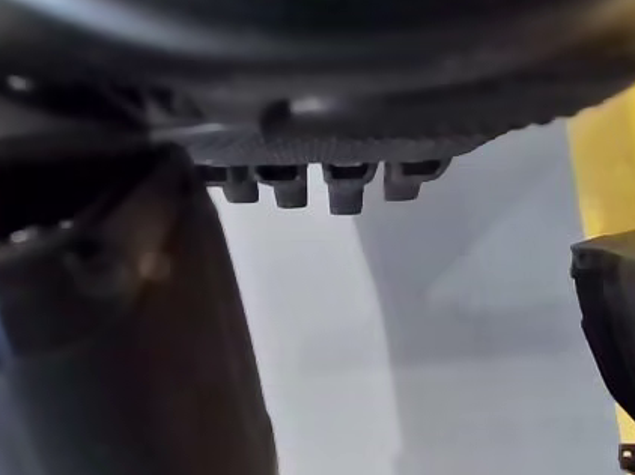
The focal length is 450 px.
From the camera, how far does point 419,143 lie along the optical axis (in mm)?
72

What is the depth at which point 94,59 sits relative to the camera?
5.6 cm

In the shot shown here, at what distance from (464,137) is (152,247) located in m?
0.046

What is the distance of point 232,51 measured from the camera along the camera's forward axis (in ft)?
0.209

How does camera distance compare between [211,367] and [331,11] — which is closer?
[211,367]

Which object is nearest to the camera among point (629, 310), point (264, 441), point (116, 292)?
point (116, 292)

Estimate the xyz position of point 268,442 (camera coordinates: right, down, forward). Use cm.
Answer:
(-0.7, 3.1, 6.8)

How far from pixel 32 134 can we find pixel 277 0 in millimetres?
45

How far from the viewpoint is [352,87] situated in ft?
0.225

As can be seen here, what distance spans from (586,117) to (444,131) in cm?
7.5

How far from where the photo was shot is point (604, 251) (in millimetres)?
105

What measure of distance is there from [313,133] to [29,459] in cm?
5.6

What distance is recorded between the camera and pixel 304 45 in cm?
6.7

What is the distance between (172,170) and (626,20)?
0.177 ft

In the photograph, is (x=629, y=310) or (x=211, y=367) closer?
(x=211, y=367)

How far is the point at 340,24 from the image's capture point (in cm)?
7.2

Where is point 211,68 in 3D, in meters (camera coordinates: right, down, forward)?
(-0.015, -0.024, 0.063)

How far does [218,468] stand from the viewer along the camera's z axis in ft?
0.188

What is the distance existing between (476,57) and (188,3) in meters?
0.039

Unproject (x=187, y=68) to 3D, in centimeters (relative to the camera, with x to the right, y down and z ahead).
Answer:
(-1.8, -2.4, 6.2)

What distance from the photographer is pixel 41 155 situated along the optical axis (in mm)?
48

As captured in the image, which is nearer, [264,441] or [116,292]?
[116,292]

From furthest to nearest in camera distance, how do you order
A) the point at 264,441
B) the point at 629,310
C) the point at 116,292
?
the point at 629,310
the point at 264,441
the point at 116,292
